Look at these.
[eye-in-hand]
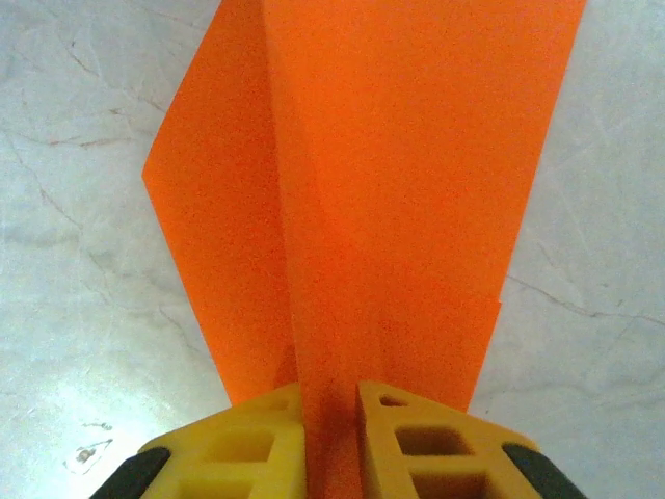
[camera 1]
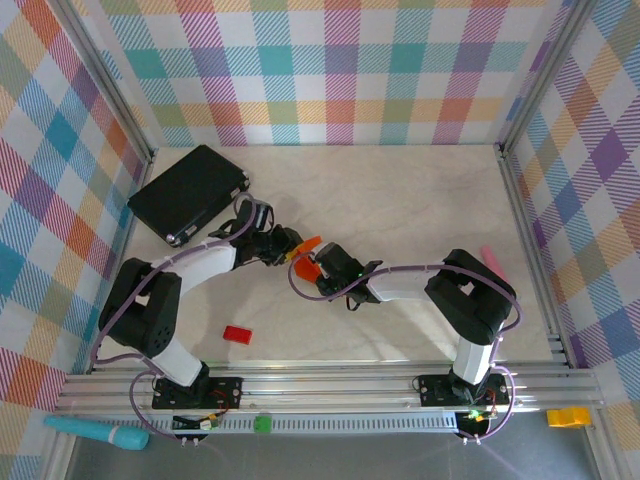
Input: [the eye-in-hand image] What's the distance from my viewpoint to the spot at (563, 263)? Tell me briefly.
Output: Close to 0.103 m.
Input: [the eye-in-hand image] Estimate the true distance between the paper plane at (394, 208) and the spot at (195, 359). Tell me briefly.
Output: About 0.062 m apart.
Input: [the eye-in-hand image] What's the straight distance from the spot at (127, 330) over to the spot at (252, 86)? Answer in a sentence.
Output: That's roughly 0.072 m.
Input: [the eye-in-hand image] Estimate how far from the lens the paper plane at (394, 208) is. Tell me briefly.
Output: Approximately 0.102 m.
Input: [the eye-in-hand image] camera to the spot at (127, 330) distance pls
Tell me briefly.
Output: About 0.102 m.
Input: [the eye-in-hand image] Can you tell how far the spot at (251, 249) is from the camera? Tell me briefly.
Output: Roughly 0.103 m from the viewpoint.
